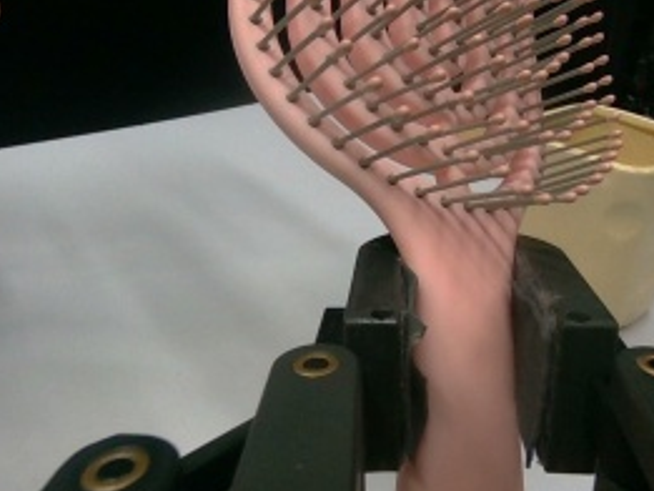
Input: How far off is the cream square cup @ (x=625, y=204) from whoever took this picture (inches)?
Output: about 9.2 in
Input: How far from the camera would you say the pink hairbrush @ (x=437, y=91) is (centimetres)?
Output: about 8.1 cm
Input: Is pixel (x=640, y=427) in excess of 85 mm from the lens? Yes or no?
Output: no
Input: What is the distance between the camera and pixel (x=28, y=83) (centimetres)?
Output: about 67.7 cm
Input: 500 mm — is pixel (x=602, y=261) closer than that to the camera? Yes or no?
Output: yes
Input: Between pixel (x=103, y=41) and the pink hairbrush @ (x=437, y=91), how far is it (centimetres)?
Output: about 70.5 cm
